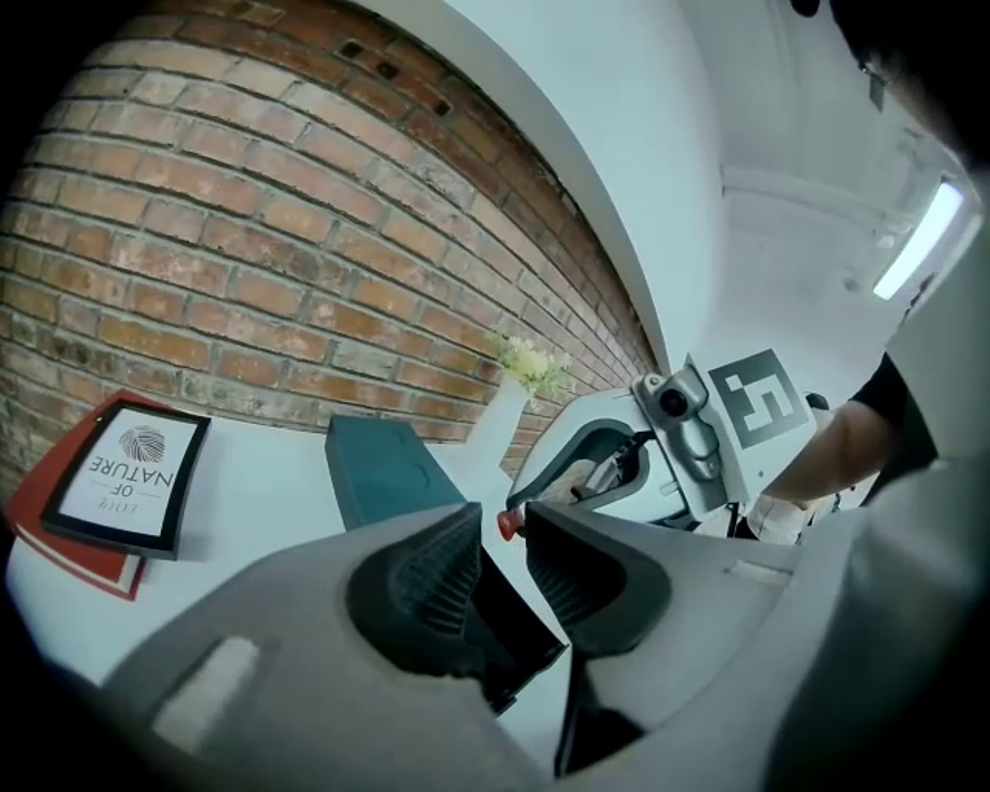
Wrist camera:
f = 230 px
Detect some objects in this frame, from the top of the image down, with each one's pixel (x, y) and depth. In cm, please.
- pale yellow flower: [529, 362]; 44.2 cm
- white vase: [494, 430]; 48.6 cm
- teal box: [379, 469]; 29.2 cm

